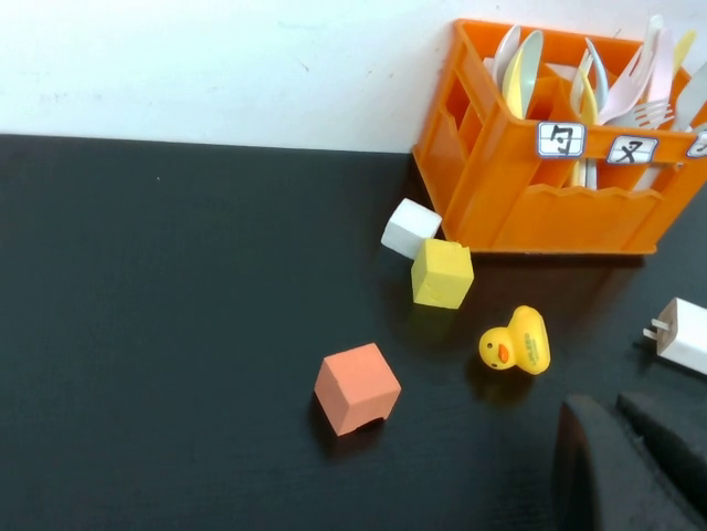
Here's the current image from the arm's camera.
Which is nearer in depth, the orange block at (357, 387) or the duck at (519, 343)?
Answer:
The orange block.
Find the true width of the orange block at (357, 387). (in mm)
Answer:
Approx. 51mm.
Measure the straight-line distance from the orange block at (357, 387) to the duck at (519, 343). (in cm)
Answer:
Approx. 13.8cm.
